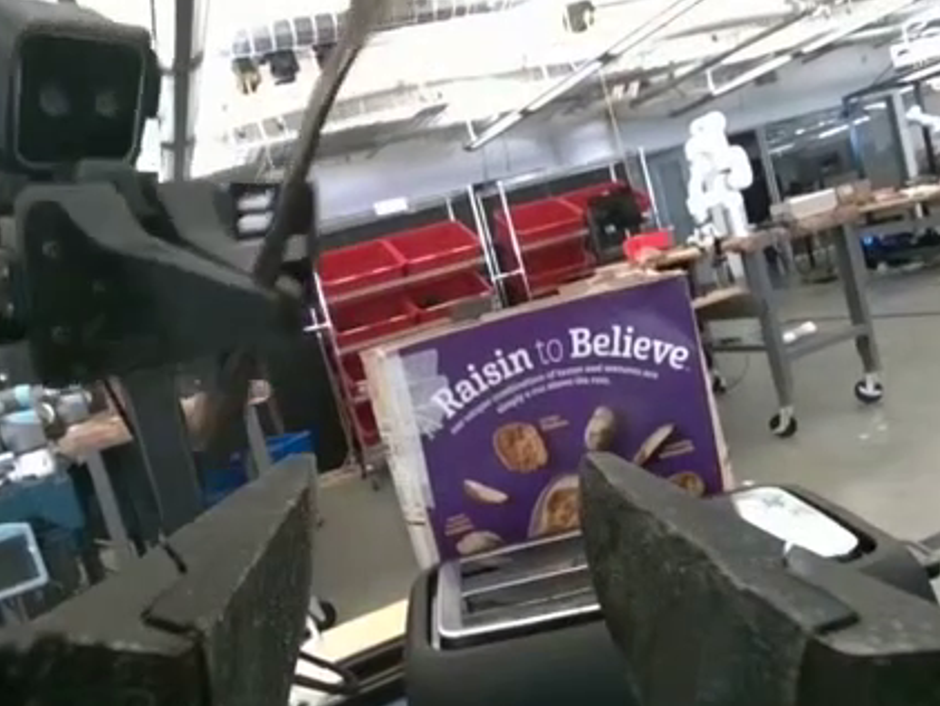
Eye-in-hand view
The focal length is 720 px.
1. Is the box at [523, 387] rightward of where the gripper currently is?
yes
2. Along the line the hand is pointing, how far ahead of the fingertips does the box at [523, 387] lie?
Around 32 cm forward.
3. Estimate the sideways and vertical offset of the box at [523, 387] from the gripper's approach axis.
You'd move 8 cm right and 12 cm down.
